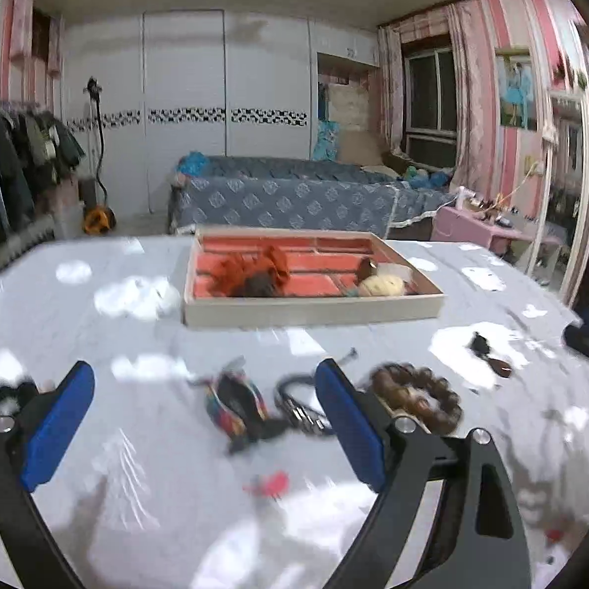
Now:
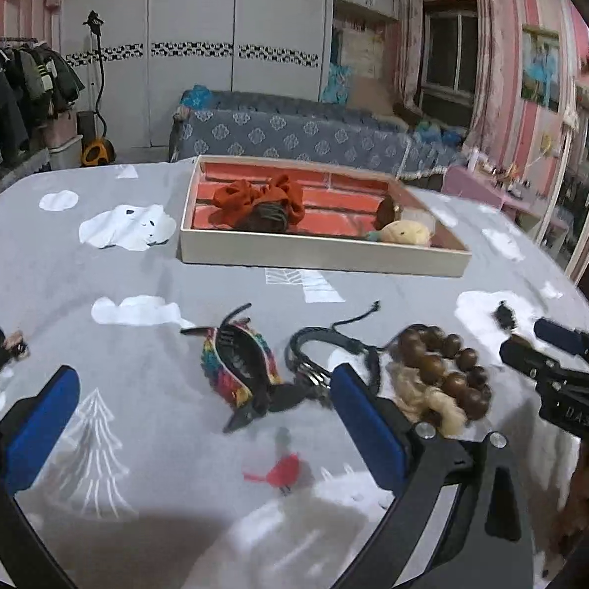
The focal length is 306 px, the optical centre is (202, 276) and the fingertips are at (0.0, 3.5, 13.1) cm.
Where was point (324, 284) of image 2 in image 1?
[308, 338]
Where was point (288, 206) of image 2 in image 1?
[275, 273]
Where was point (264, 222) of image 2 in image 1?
[254, 291]
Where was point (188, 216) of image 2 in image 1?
[189, 287]
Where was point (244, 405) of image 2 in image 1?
[241, 435]
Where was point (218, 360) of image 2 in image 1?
[219, 403]
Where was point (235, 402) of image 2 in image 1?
[233, 434]
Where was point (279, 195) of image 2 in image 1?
[268, 264]
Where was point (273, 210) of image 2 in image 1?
[262, 280]
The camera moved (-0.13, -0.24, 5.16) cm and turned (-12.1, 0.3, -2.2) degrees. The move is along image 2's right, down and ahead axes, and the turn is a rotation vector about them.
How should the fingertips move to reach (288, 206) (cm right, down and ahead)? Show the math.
Match in image 1: (275, 273)
Lens distortion: too large to triangulate
Depth ≈ 29.6 cm
Right of the camera ≈ 8.7 cm
Down from the camera ≈ -7.1 cm
Offset = (right, down, depth) - fingertips = (8.7, -7.1, 29.6) - (0.0, 3.5, 13.1) = (8.7, -10.6, 16.5) cm
Is that point where the fingertips would close? no
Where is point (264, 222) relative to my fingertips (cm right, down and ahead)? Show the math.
Match in image 1: (254, 291)
Lens distortion: too large to triangulate
Depth ≈ 27.0 cm
Right of the camera = (x - centre x) × depth / focal length = (264 - 202) × 27.0 / 306 = 5.5 cm
Down from the camera = (y - centre y) × depth / focal length = (222 - 276) × 27.0 / 306 = -4.8 cm
Offset = (right, down, depth) - fingertips = (5.5, -4.8, 27.0) - (0.0, 3.5, 13.1) = (5.5, -8.3, 13.9) cm
Is that point where the fingertips would close? no
